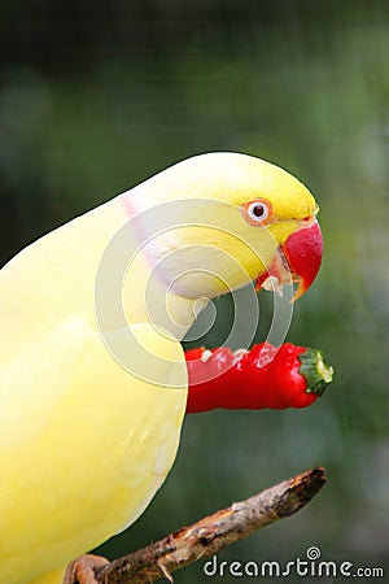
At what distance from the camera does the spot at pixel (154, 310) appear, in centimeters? around 40.7 cm
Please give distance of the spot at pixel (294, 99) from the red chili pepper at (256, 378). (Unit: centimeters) around 22.9 cm
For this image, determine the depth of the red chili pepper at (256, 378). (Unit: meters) around 0.414 m
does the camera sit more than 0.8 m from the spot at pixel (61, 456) no
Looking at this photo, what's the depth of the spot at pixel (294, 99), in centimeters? around 61.5 cm
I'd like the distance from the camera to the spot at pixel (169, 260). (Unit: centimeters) around 40.8 cm
